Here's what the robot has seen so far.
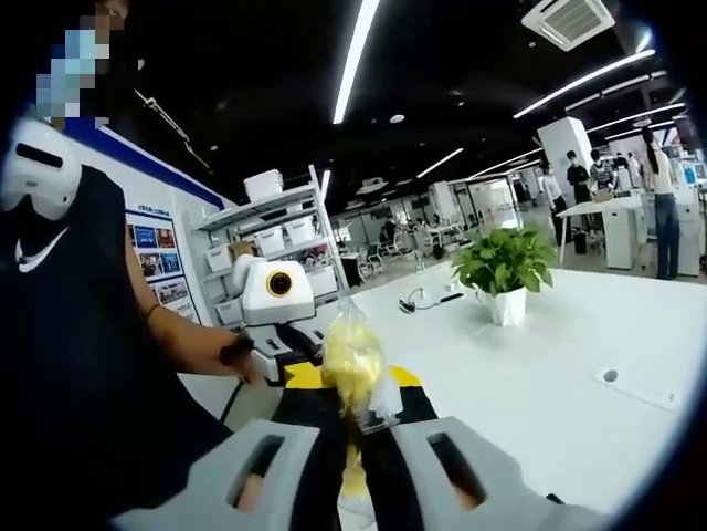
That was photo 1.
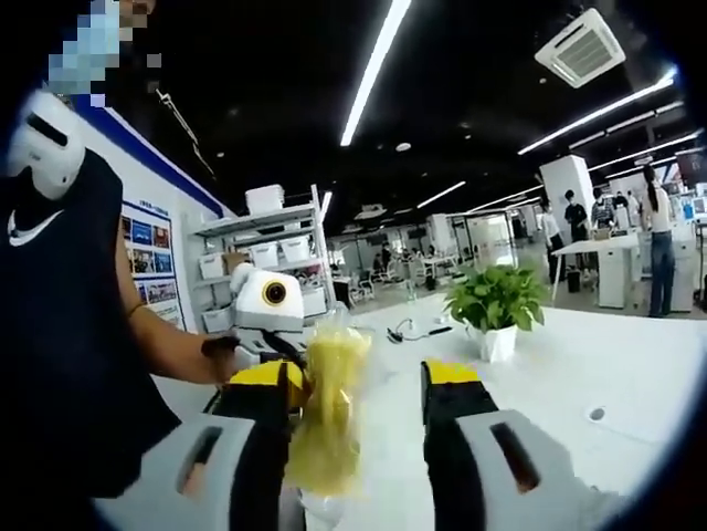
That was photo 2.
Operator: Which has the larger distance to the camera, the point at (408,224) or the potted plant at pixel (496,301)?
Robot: The point at (408,224).
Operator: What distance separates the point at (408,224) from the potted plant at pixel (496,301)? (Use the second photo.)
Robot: Roughly 5.28 metres.
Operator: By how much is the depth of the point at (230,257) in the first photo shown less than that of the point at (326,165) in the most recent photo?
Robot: 1.23 metres.
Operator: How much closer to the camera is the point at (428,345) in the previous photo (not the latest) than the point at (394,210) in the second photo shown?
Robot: 4.71 metres.
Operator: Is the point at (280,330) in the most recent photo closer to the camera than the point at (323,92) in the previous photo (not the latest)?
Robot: Yes.
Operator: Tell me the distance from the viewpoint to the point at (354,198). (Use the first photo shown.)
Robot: Roughly 5.60 metres.
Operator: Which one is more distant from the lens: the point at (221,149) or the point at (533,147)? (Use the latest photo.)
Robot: The point at (533,147).
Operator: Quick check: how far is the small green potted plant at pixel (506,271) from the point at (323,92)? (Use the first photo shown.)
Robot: Roughly 2.49 metres.
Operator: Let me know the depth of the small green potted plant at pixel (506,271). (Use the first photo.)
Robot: Roughly 0.55 metres.
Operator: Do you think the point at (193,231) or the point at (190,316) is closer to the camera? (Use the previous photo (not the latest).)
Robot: The point at (190,316).
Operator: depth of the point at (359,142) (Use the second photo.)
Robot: Roughly 2.83 metres.
